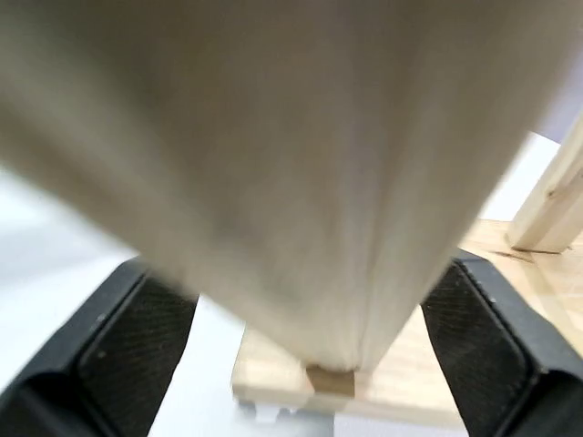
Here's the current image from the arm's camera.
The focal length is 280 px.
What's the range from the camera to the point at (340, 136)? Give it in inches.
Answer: 1.5 inches
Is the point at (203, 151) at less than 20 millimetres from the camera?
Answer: No
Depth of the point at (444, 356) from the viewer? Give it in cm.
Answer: 7.5 centimetres
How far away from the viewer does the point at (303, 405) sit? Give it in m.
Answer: 0.138 metres
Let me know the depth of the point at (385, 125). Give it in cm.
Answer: 3.7 centimetres
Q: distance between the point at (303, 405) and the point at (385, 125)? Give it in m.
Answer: 0.144 metres
